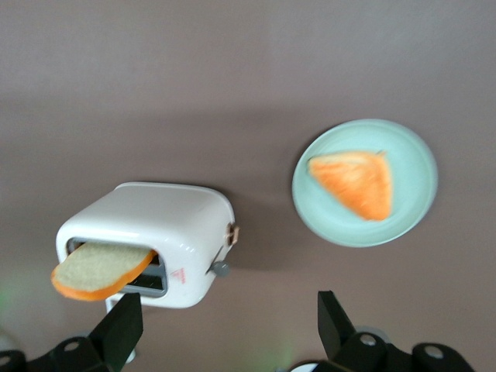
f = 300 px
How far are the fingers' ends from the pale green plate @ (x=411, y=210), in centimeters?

roughly 38.8cm

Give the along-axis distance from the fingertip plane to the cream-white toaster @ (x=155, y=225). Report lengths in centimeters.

roughly 23.9cm

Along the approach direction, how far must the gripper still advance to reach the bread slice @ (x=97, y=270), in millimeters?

roughly 209mm

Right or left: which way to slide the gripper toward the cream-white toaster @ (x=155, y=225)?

left

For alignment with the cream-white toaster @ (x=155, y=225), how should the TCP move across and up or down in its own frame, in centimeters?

left by 11.9cm, down by 2.9cm

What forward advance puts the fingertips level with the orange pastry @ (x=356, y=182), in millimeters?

roughly 270mm

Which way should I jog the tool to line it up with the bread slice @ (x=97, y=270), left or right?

left

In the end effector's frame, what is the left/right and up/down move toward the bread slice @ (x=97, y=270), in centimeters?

left by 18.5cm, down by 8.0cm

